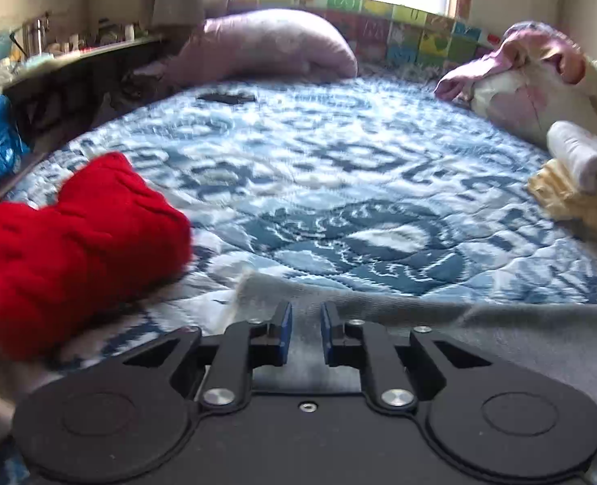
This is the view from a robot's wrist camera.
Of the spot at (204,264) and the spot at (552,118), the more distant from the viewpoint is the spot at (552,118).
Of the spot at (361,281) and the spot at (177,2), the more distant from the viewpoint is the spot at (177,2).
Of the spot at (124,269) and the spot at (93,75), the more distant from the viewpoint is the spot at (93,75).
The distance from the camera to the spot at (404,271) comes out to 10 in.
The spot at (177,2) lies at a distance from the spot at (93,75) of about 23 in.
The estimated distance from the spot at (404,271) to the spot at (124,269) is 9 in.
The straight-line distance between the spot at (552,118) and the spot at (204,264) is 37 in.
